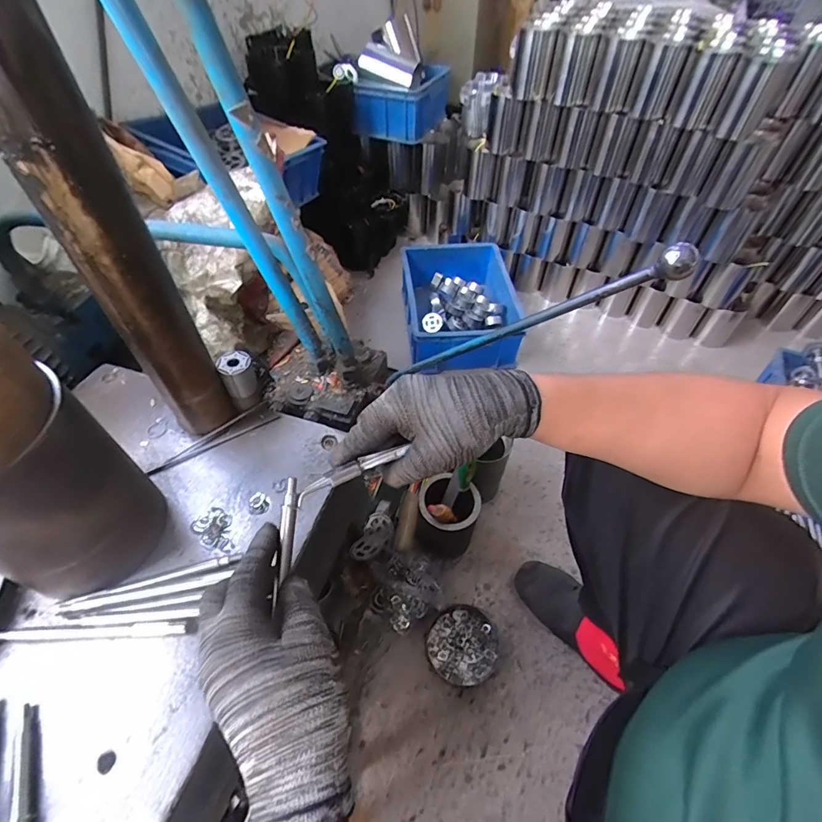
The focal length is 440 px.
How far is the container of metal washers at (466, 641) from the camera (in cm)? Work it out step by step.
Edges: (463, 604), (463, 688)
True size ≈ 14.7 cm
Size in the image = 688 - 604 = 84 px
Depth = focal length * true size / size in the image = 440 * 14.7 / 84 = 77.0 cm
